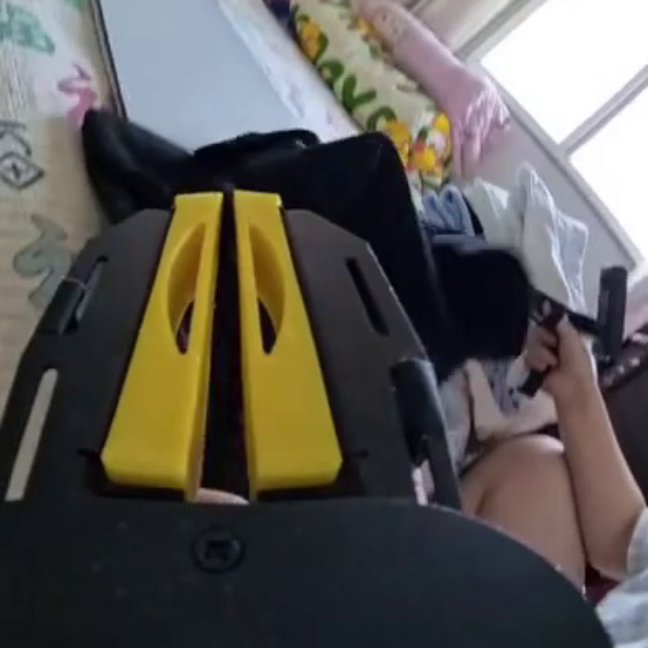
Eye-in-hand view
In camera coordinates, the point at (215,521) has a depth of 57 millimeters.
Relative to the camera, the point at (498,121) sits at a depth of 1763 millimeters.
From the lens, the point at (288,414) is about 75 millimeters away.
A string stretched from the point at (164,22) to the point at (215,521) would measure 747 millimeters.
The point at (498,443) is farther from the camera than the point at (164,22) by 134 millimeters.
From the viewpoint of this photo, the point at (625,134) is 1860 millimeters away.
